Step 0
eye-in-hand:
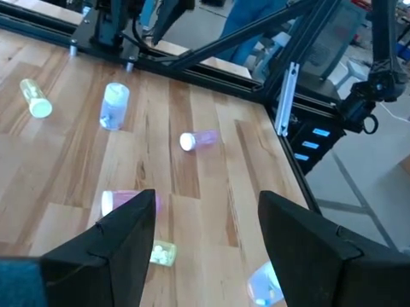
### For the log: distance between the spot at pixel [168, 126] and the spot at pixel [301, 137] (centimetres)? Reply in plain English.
It's about 38.3 centimetres.

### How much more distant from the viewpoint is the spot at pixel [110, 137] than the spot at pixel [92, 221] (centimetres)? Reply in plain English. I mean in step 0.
Close to 10.1 centimetres.

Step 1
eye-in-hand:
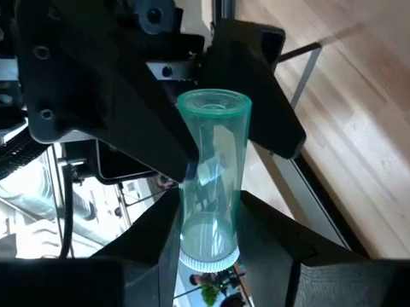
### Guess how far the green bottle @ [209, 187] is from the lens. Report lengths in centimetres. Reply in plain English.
About 9.1 centimetres from the camera.

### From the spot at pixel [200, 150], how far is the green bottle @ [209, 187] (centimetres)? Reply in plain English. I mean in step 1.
Roughly 1.3 centimetres.

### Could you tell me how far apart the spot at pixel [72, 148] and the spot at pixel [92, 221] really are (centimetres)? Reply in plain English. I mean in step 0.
Just about 11.1 centimetres.

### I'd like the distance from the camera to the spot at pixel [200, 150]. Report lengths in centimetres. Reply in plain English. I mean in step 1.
Maybe 9.0 centimetres.

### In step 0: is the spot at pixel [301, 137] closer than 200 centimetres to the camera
Yes.

